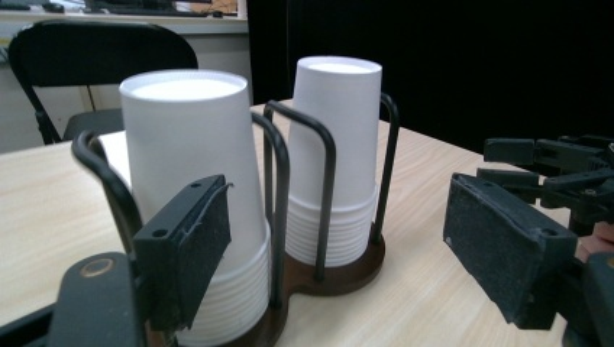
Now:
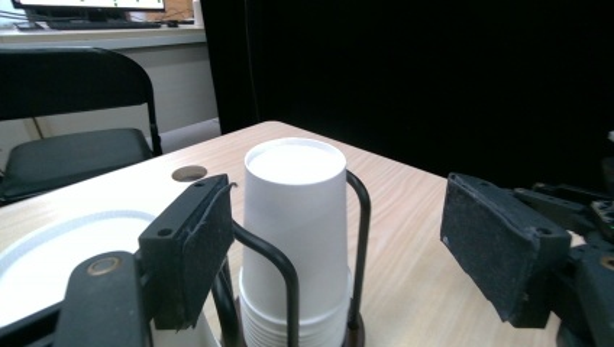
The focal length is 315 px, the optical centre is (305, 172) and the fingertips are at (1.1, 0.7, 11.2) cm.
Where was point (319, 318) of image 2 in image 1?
[350, 208]
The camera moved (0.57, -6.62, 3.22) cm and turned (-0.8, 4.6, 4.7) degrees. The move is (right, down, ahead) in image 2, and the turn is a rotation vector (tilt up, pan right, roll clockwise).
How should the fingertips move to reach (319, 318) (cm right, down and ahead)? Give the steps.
Same point in image 1: (350, 208)
Lens distortion: small
Without the rotation = (350, 208) rotated by (0.8, -4.6, -4.7) degrees = (327, 201)
Disparity in y = 201 - 318 = -117 px
Pixels from centre = 201 - 172 = 29 px
Depth = (focal length * move down - pixels from centre * move ahead) / disparity = (315 * (-6.62) - 29 * 3.22) / (-117) = (-2085.3 - 93.38) / (-117) = -2178.68 / (-117) = 18.6 cm
Right of the camera = (x - centre x) * depth / focal length = (319 - 305) * 18.6 / 315 = 0.8 cm
Down from the camera = (y - centre y) * depth / focal length = (318 - 172) * 18.6 / 315 = 8.6 cm
From the fingertips = (right, down, depth) - fingertips = (0.8, 8.6, 18.6) - (1.1, 0.7, 11.2) = (-0.3, 7.9, 7.4) cm
Between the fingers? no
